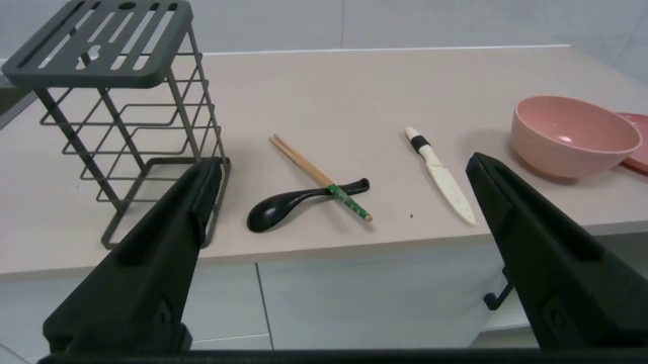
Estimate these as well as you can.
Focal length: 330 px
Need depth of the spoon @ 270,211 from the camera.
38.1 cm

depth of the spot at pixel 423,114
59.6 cm

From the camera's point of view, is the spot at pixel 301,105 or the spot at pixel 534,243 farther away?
the spot at pixel 301,105

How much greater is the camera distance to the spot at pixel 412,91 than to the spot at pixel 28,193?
23.4 cm

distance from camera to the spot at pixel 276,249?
36.5 cm

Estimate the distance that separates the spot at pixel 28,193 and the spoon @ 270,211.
33.2 cm

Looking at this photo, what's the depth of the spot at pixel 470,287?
49.4 cm

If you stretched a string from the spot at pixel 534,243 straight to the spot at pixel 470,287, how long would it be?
45.8 cm

